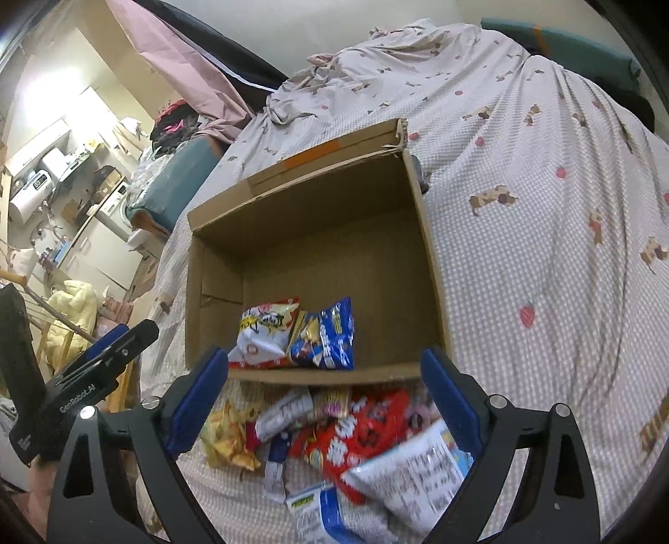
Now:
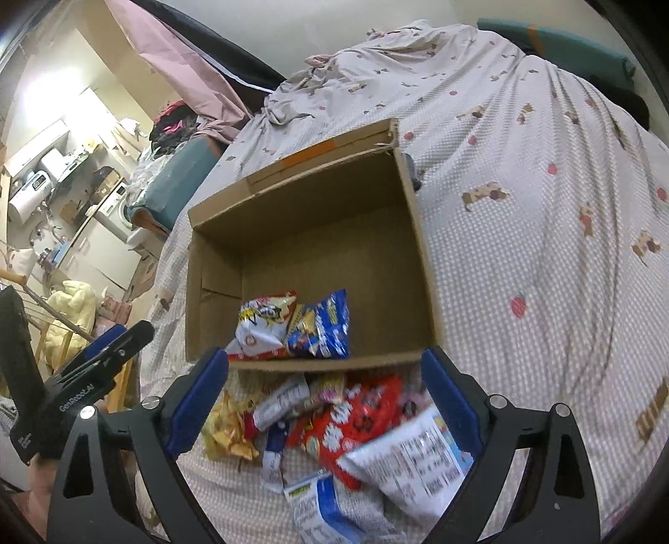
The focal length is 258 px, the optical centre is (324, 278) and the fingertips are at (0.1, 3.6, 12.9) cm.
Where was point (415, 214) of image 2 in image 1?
[423, 219]
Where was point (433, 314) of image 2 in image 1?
[442, 323]
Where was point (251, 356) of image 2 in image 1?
[253, 364]
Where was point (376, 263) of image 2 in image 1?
[383, 269]
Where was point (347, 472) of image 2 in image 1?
[352, 486]
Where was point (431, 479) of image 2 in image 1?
[437, 496]
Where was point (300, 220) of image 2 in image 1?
[303, 224]
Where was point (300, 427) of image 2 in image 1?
[303, 438]
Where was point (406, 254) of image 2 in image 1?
[413, 261]
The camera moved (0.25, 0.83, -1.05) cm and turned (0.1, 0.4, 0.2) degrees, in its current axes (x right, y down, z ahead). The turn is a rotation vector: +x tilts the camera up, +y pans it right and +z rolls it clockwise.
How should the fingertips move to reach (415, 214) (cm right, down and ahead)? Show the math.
Same point in image 1: (423, 219)
Lens distortion: small
With the camera's turn undone = (423, 219) rotated by (-0.1, -0.4, -0.2) degrees = (421, 219)
Disparity in x = 421 - 415 = 6 px, too small to triangulate
Depth ≈ 18.7 cm
Right of the camera ≈ 7.1 cm
Down from the camera ≈ -4.9 cm
Offset = (right, down, depth) - fingertips = (7.1, -4.9, 18.7) - (0.1, 3.6, 12.9) = (7.0, -8.5, 5.8) cm
Is that point where the fingertips would close? no
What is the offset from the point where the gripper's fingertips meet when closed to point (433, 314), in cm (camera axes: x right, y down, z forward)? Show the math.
Same point in image 1: (442, 323)
Lens distortion: too large to triangulate
Depth ≈ 16.7 cm
Right of the camera ≈ 7.6 cm
Down from the camera ≈ 2.5 cm
Offset = (right, down, depth) - fingertips = (7.6, 2.5, 16.7) - (0.1, 3.6, 12.9) = (7.5, -1.1, 3.8) cm
Is that point where the fingertips would close? no
